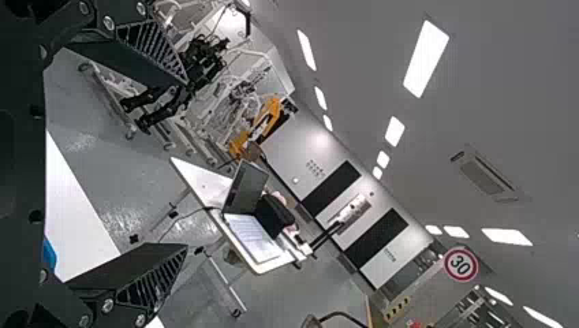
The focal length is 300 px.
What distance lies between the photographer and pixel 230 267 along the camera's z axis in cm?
261.8

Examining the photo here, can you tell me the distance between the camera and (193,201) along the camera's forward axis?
3.045 metres

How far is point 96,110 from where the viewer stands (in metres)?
2.823

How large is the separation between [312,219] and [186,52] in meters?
5.814

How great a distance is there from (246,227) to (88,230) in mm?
835

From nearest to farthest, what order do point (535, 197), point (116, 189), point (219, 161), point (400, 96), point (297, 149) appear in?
1. point (116, 189)
2. point (535, 197)
3. point (400, 96)
4. point (219, 161)
5. point (297, 149)

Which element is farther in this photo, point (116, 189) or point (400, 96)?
point (400, 96)

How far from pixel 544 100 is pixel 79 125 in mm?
3650

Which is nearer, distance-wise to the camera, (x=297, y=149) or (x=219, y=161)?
(x=219, y=161)

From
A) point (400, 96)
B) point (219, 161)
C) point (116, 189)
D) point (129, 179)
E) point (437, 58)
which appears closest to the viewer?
point (116, 189)

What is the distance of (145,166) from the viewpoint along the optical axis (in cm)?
278.7

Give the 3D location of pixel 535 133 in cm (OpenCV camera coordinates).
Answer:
(210.8, -25.6, 256.2)

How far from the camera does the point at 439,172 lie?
5045 millimetres

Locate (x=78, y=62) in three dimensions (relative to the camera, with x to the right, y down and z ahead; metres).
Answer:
(-2.443, -1.138, 3.327)

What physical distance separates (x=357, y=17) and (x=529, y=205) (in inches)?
119.99

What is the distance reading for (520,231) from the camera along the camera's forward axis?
416.1cm

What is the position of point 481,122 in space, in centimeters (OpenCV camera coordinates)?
(196.4, -42.3, 309.1)

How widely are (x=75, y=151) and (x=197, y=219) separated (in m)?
1.145

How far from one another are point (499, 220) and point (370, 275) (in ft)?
14.700

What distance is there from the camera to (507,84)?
2416mm

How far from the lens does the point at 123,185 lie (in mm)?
2250

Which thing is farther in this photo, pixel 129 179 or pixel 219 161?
pixel 219 161

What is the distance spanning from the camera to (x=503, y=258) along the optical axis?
5562 millimetres
